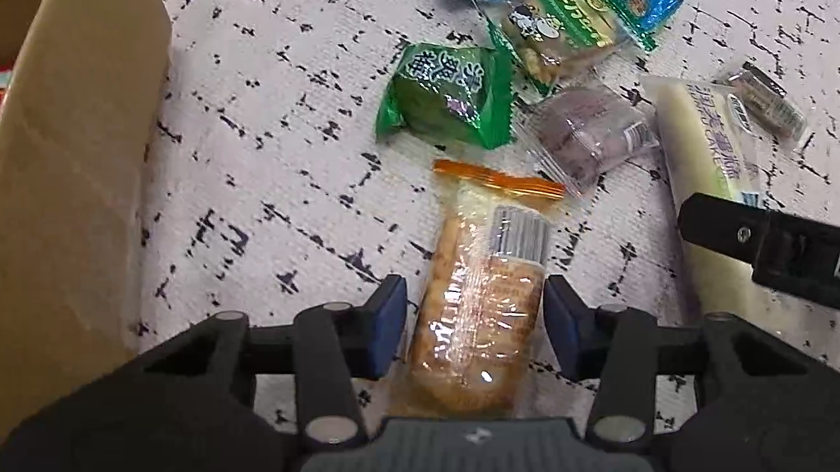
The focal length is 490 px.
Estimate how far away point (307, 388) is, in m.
0.070
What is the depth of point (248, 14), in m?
0.205
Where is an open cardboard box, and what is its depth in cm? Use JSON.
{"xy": [65, 124], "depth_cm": 9.7}
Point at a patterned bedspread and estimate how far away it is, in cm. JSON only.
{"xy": [324, 45], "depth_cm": 20.8}
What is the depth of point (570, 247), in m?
0.188
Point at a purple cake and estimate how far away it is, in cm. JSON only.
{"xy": [590, 131], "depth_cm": 18.9}
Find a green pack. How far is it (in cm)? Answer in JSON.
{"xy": [449, 101], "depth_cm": 17.7}
